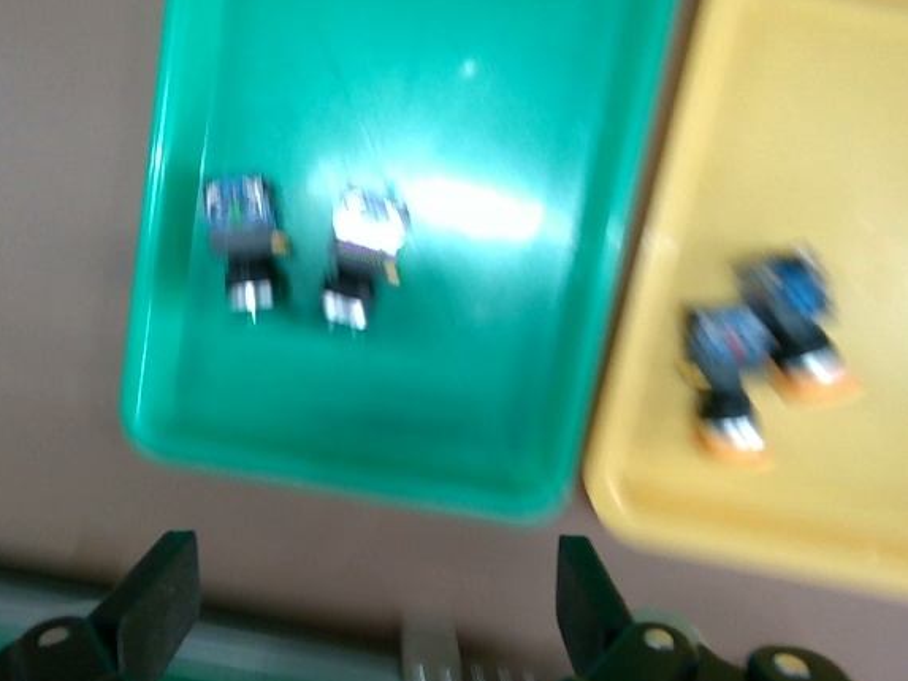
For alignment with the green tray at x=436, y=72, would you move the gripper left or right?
Right.
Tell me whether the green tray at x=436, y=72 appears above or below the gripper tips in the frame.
Above.
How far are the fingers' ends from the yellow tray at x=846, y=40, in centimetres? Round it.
Around 36 cm.
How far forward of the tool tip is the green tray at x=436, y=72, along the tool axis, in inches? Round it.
Around 7 in.
